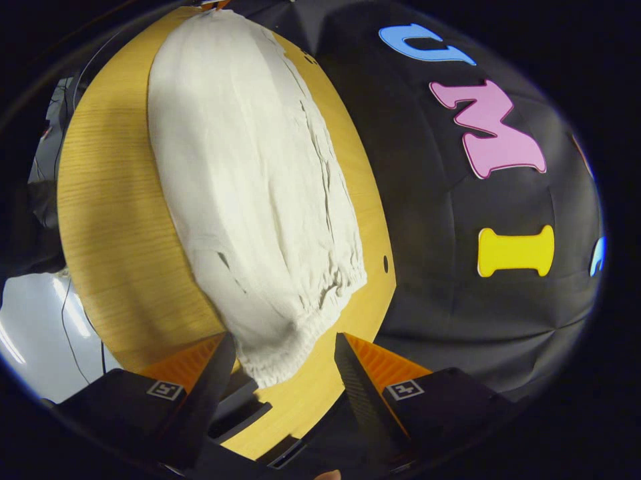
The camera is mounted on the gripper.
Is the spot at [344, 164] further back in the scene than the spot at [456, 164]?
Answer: no
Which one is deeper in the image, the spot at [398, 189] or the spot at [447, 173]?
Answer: the spot at [398, 189]
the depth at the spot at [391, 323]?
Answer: 83.5 centimeters
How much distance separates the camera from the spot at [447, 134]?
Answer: 52.6 centimeters
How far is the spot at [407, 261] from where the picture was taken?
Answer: 77.4 centimeters
